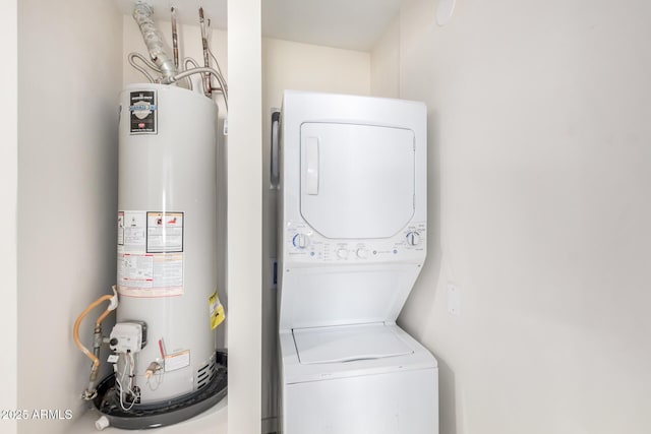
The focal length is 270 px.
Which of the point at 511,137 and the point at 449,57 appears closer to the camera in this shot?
the point at 511,137

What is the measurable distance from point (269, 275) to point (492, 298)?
1.32m

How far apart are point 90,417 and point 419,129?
193cm

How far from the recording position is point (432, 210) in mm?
1477

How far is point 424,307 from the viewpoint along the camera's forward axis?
1.52m

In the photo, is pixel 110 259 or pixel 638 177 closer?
pixel 638 177

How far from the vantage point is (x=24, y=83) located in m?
0.87

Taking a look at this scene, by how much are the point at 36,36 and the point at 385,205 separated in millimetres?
1436

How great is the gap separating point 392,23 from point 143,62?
159 cm

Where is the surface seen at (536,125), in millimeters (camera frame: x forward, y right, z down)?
(933, 723, -313)

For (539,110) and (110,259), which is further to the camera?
(110,259)

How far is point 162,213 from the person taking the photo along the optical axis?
1147 millimetres

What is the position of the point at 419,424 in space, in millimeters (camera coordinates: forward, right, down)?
(1201, 415, 915)

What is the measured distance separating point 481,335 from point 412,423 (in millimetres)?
493

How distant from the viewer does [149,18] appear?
152 centimetres

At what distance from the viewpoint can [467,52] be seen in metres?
1.22

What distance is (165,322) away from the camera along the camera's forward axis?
1.14 meters

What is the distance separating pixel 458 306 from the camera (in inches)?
50.0

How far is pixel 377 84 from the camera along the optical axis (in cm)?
209

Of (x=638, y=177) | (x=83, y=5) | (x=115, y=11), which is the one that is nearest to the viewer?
(x=638, y=177)

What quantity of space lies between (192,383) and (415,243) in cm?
121

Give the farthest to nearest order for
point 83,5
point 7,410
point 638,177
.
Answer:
point 83,5
point 7,410
point 638,177

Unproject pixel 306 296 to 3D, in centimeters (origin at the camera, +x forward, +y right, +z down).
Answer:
(140, -10, 41)
